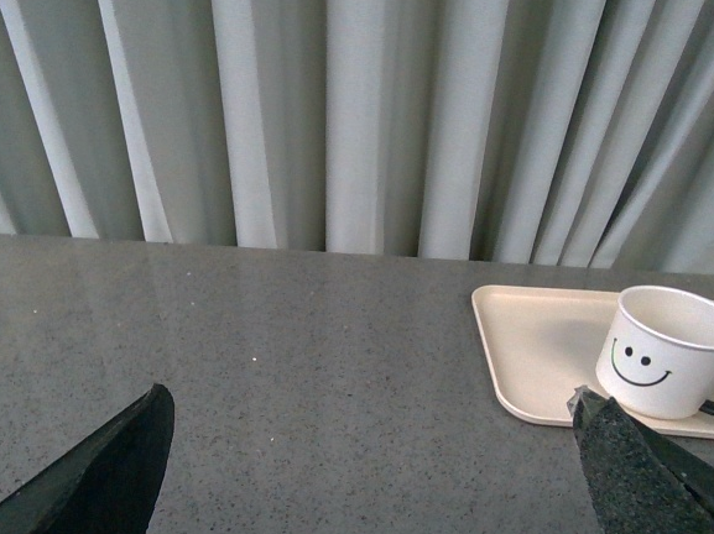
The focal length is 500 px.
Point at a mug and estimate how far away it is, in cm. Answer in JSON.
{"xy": [662, 356], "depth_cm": 38.7}
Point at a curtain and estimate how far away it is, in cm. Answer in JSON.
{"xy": [337, 121], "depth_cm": 59.4}
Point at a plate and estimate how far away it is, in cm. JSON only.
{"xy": [535, 347], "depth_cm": 51.0}
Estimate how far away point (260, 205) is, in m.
0.66
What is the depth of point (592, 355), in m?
0.50
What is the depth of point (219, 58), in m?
0.56
